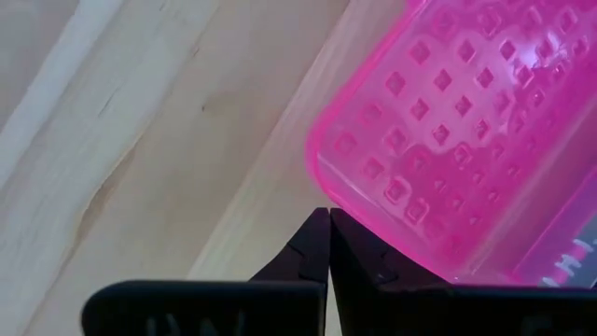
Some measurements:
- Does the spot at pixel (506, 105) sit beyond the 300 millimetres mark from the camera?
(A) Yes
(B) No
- (B)
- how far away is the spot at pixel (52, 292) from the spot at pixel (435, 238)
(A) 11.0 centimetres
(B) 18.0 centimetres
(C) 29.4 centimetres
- (B)
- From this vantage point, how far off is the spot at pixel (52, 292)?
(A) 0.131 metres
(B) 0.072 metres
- (A)
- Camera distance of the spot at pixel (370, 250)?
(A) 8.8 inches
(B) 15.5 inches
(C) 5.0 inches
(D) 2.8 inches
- (D)
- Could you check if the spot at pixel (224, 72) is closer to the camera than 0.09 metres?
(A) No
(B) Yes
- (A)
